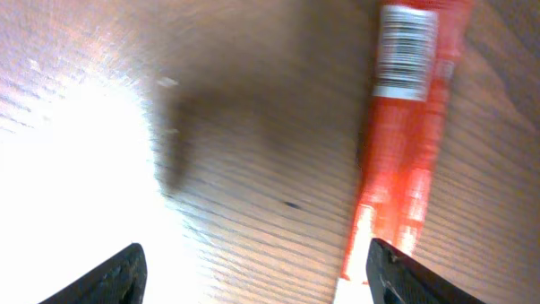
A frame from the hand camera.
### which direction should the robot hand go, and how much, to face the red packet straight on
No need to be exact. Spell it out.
Right sixty-five millimetres and up seventy-three millimetres

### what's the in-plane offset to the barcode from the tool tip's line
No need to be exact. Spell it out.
Right sixty millimetres and up sixty-six millimetres

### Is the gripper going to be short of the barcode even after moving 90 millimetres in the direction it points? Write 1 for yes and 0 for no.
0

